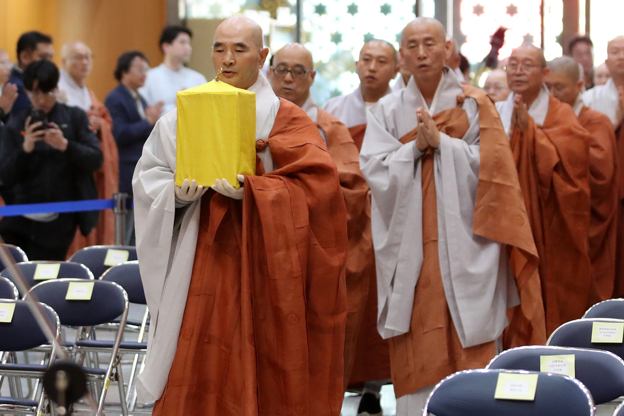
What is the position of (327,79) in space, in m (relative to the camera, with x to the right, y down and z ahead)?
(0.16, -1.25, 19.72)

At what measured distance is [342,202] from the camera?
6.47m

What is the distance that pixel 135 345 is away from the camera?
30.0 feet

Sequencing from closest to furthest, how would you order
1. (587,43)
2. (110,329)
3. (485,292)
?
(485,292)
(110,329)
(587,43)

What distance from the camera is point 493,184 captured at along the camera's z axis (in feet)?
26.3

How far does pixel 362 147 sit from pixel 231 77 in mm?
2112

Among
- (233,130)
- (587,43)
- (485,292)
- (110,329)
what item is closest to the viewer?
(233,130)

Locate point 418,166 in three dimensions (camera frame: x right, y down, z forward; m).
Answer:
(0.43, -0.17, 8.23)

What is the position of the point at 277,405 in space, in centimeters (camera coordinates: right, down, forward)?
(-10, 60, 614)

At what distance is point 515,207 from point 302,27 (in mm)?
11901

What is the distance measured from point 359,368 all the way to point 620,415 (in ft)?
14.6

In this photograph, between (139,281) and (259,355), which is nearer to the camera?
(259,355)

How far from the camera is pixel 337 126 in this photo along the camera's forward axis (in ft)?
29.6

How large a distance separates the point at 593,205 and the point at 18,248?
3395mm

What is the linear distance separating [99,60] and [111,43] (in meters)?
0.21

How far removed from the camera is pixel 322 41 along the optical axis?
19773mm

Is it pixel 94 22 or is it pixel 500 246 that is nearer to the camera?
pixel 500 246

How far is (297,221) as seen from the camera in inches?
243

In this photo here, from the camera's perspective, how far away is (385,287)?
821 cm

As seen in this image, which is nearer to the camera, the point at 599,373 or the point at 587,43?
the point at 599,373

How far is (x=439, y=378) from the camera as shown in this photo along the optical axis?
7967mm

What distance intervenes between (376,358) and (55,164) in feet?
9.26

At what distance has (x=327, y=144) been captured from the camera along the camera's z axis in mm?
8822
